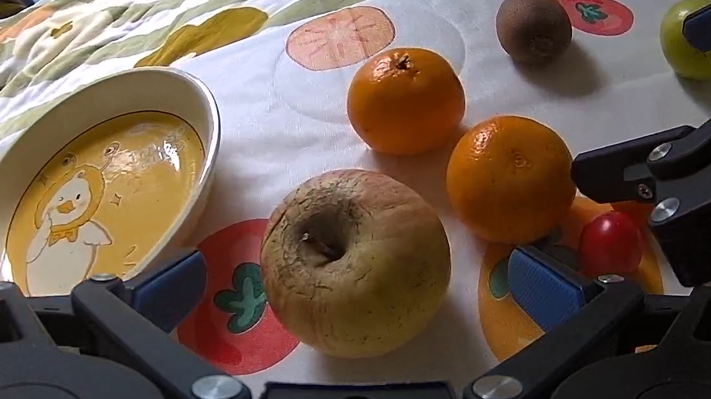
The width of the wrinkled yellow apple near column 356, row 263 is seven centimetres.
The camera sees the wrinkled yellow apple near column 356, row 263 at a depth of sixteen centimetres.
